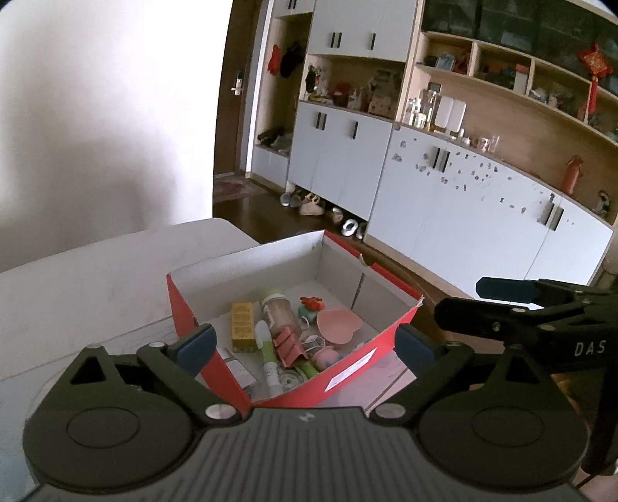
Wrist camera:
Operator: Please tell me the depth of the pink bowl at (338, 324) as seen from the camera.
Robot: Approx. 421 mm
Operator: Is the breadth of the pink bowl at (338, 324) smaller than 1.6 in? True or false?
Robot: False
